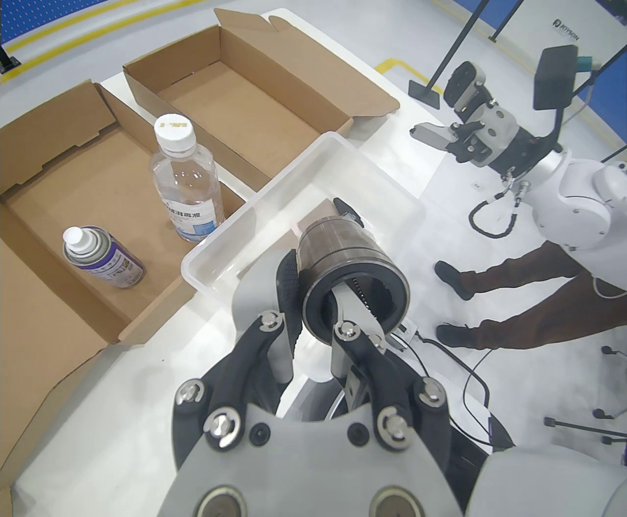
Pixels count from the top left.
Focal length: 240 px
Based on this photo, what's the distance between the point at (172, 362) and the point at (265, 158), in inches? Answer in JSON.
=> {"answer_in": 14.0}
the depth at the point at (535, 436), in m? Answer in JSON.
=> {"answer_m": 1.150}
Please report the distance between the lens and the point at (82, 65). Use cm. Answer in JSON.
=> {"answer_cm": 130.3}
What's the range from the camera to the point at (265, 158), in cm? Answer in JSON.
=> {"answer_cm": 42.0}
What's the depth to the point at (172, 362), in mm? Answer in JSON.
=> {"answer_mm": 290}
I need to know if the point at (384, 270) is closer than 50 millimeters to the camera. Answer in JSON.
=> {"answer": false}
